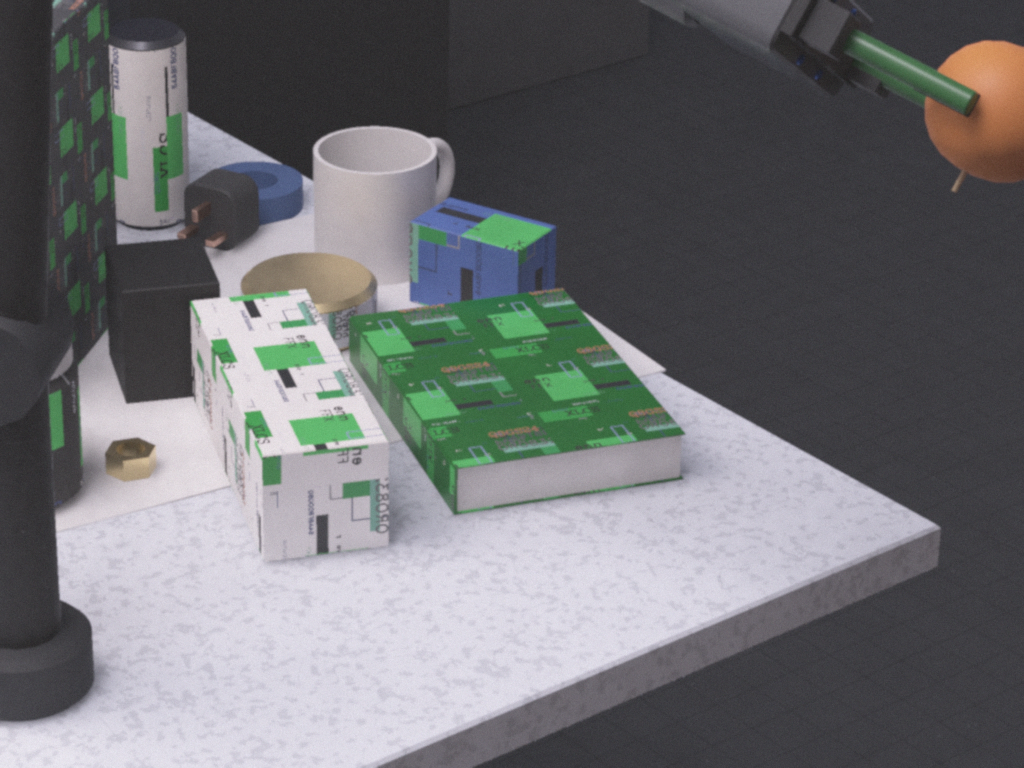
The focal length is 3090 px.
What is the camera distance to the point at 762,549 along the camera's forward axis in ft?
5.589

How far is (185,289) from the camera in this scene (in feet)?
5.956

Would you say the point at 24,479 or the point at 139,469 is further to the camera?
the point at 139,469

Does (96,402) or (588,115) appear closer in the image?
(96,402)

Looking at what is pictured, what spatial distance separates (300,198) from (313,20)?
1.174m

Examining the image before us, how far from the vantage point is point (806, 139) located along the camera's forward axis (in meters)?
4.155

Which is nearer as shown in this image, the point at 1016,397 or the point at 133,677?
the point at 133,677

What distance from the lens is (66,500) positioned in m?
1.721

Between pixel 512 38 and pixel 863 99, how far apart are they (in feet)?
1.625

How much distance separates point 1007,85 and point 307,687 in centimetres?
49.0

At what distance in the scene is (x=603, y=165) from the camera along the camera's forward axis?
13.326ft

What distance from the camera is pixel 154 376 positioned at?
1.835 metres

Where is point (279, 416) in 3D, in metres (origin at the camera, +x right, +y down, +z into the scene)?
(-0.127, 0.018, 1.688)

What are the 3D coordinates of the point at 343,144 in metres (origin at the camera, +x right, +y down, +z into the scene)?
(-0.110, -0.157, 2.023)

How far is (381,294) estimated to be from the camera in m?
1.982

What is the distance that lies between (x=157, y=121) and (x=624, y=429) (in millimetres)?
446

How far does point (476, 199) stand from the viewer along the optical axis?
155.68 inches
